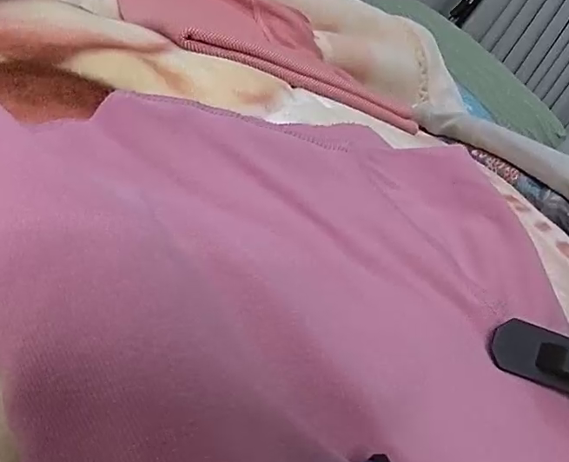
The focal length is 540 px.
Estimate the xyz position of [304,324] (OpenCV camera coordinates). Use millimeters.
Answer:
(5, 23, 133)

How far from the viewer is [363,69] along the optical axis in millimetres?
610

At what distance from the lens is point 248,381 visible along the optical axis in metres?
0.102

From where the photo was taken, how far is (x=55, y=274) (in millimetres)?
96

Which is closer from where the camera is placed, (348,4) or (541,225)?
(541,225)

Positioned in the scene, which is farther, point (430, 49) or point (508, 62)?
point (508, 62)

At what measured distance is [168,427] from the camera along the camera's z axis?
0.279ft

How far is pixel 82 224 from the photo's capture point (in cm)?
10.7

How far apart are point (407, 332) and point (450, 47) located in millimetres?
1036

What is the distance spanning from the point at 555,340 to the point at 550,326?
3.3 cm

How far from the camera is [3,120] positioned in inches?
5.08

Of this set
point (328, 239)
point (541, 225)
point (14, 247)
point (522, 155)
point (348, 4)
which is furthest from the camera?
point (348, 4)

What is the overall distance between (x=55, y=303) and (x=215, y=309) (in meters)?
0.035

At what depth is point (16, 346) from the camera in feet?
0.279

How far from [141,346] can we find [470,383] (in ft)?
0.345

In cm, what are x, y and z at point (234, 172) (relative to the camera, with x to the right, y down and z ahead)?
(-1.6, -1.9, 17.2)

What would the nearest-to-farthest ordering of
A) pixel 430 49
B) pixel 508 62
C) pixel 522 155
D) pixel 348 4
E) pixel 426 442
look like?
pixel 426 442
pixel 522 155
pixel 348 4
pixel 430 49
pixel 508 62

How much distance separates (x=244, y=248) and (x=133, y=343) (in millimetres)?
57

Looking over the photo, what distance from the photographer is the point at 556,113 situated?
3.419ft

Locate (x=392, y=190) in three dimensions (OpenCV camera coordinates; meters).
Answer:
(0.044, -0.017, 0.214)

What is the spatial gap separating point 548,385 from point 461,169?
0.107 m

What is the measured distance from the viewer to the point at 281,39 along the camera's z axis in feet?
1.575

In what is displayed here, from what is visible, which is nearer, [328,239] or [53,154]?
[53,154]
